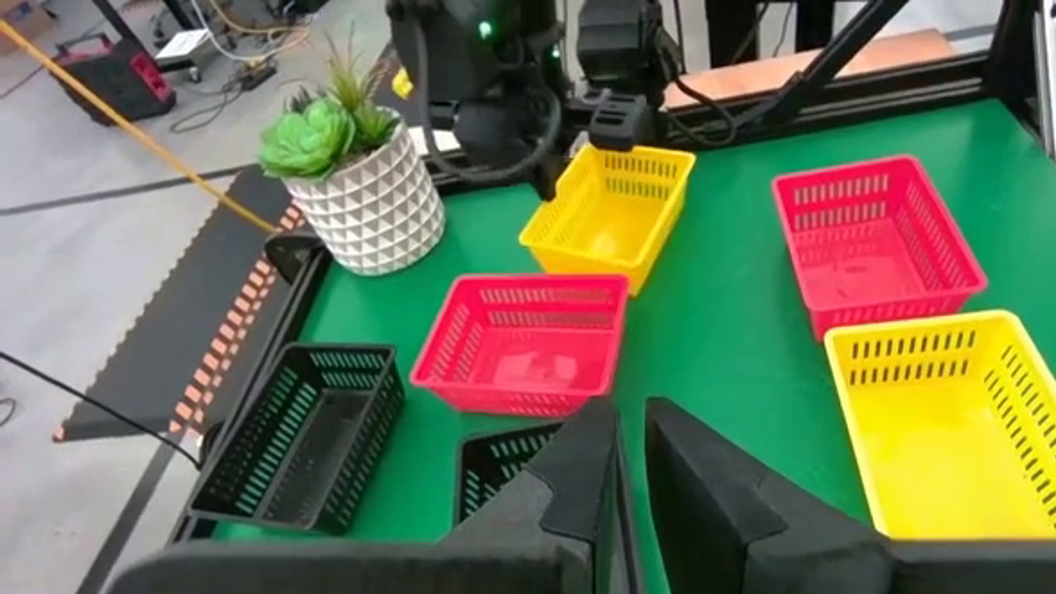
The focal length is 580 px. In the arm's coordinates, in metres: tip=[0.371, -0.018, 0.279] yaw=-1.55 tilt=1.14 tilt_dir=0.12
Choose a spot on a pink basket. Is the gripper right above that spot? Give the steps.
Pink basket: pixel (884, 261)
Going straight down, the gripper lands: below the image
Error right in the image ≈ 0.192 m
Error up in the image ≈ 0.313 m
Image right, in the arm's axes = (cos(yaw), sin(yaw)) = (cos(-1.55), sin(-1.55)) = (0.021, -1.000)
Image up, in the arm's axes = (-sin(yaw), cos(yaw)) = (1.000, 0.021)
Move = error right · image right + error up · image up = 0.192 · (0.021, -1.000) + 0.313 · (1.000, 0.021) = (0.317, -0.185) m
Target = tip + move = (0.371, -0.018) + (0.317, -0.185) = (0.688, -0.203) m
Length of the move = √(0.317² + (-0.185)²) = 0.367 m
Lined up (within 0.02 m)? 0.367 ≥ 0.02, so no
